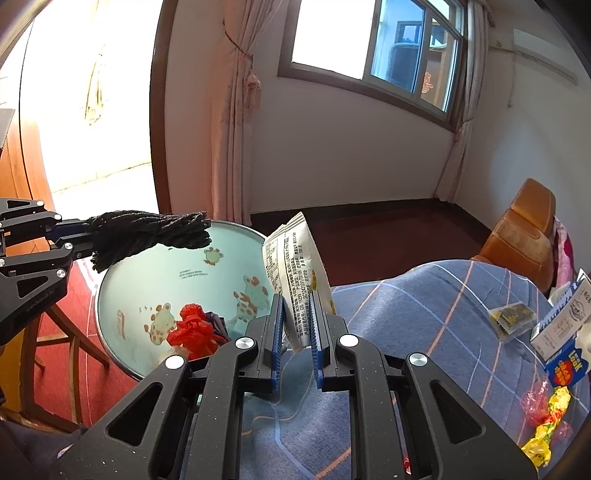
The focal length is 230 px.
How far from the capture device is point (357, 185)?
4.897ft

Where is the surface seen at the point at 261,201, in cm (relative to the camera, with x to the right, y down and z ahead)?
(-17.0, -22.4, 124.0)

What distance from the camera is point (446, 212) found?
2.100 meters

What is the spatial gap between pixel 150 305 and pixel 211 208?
2.809 feet

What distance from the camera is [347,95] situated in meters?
1.045

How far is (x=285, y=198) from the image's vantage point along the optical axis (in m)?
1.301

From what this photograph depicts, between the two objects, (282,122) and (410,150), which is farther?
(410,150)

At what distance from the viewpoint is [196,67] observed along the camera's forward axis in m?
0.652

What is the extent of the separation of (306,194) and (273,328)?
1.305 meters

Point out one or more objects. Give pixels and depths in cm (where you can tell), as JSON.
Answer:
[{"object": "small dark packet", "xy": [511, 316]}, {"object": "yarn", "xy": [147, 233], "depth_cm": 16.0}, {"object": "white printed wrapper", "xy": [295, 265], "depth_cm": 13.2}, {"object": "blue checked cloth", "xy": [423, 332], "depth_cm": 17.5}]

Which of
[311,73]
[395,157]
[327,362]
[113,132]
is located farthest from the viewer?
[113,132]

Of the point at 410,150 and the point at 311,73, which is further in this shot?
the point at 410,150

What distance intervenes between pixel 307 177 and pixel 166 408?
1.311 meters

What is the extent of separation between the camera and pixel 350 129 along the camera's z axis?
119.6 cm

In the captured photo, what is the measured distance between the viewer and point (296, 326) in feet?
0.380

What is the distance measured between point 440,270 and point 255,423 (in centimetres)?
27.7

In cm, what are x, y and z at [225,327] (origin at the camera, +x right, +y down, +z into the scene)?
(-11.1, 14.0, 34.6)

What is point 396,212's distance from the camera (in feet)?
6.116
